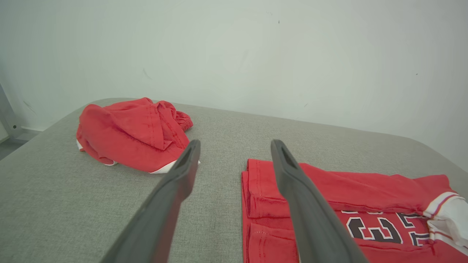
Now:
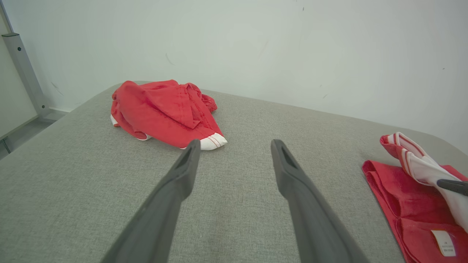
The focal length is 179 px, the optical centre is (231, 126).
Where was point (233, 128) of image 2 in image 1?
[209, 145]
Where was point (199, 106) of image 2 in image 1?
[171, 126]
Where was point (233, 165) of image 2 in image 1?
[207, 187]
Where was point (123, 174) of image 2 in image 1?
[85, 205]
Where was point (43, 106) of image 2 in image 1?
[14, 126]
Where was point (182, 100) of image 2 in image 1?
[153, 120]
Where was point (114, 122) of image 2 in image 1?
[80, 146]
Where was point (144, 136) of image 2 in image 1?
[111, 161]
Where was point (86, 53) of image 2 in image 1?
[59, 70]
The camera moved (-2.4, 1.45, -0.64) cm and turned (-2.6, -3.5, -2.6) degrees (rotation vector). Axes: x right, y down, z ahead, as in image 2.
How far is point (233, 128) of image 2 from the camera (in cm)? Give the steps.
In image 1: (209, 145)
Lens distortion: small
With the camera's turn undone = (209, 145) rotated by (2.6, 3.5, 2.6) degrees = (219, 136)
Parallax in x = 219 - 233 = -14 px
Pixels from centre = 219 - 231 = -12 px
Depth = (focal length * move right - pixels from centre * move ahead) / parallax = (179 * (-2.4) - (-12) * (-0.64)) / (-14) = (-429.6 - 7.68) / (-14) = -437.28 / (-14) = 31.2 cm
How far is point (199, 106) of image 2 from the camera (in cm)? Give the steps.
In image 1: (171, 126)
Lens distortion: small
With the camera's turn undone = (171, 126) rotated by (2.6, 3.5, 2.6) degrees = (183, 116)
Parallax in x = 183 - 199 = -16 px
Pixels from centre = 183 - 231 = -48 px
Depth = (focal length * move right - pixels from centre * move ahead) / parallax = (179 * (-2.4) - (-48) * (-0.64)) / (-16) = (-429.6 - 30.72) / (-16) = -460.32 / (-16) = 28.8 cm
